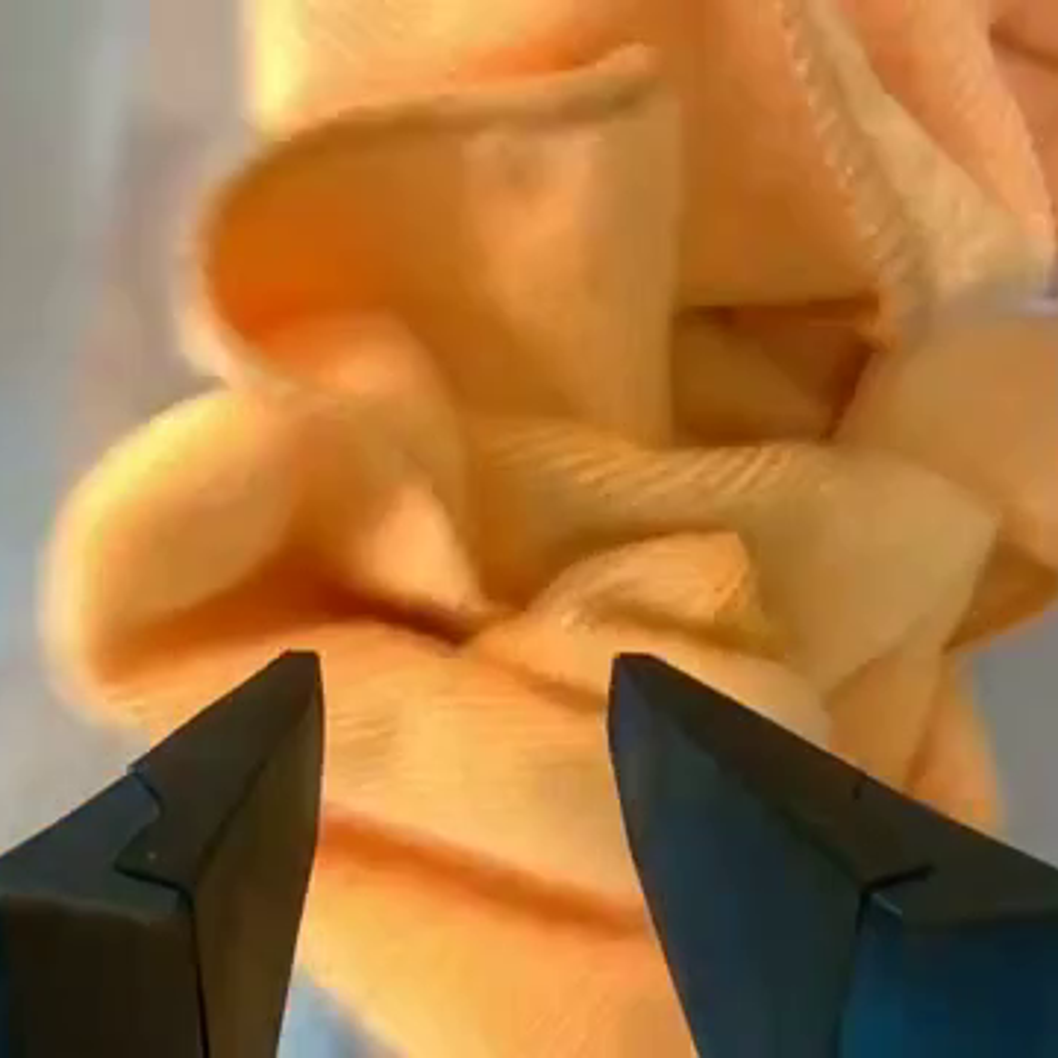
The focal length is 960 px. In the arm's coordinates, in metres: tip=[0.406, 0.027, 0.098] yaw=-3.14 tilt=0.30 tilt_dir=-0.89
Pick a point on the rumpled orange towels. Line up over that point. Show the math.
Rumpled orange towels: pixel (624, 468)
Going straight down, the gripper lands at: (497, 654)
Error right in the image ≈ 0.017 m
Error up in the image ≈ 0.026 m
Image right, in the arm's axes = (cos(yaw), sin(yaw)) = (cos(-3.14), sin(-3.14)) = (-1.000, -0.002)
Image up, in the arm's axes = (-sin(yaw), cos(yaw)) = (0.002, -1.000)
Move = error right × image right + error up × image up = 0.017 × (-1.000, -0.002) + 0.026 × (0.002, -1.000) = (-0.017, -0.026) m
New position = tip + move = (0.406, 0.027) + (-0.017, -0.026) = (0.389, 0.001) m
Distance to move = √((-0.017)² + (-0.026)²) = 0.031 m
Lined up before moving (within 0.02 m)? 0.031 ≥ 0.02, so no
